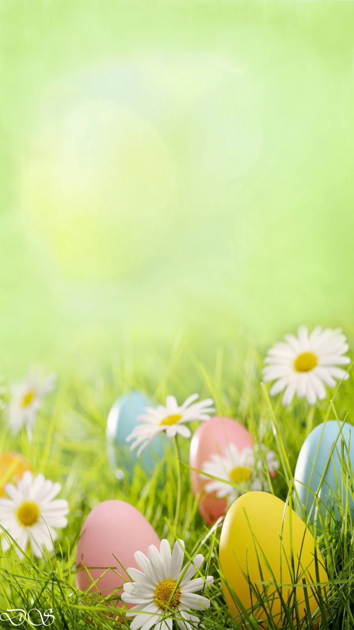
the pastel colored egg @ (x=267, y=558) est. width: 4 cm
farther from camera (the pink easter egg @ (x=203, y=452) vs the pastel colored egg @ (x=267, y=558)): the pink easter egg
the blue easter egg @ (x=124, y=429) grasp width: 5 cm
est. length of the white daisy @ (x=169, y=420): 5 cm
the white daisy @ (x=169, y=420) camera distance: 47 cm
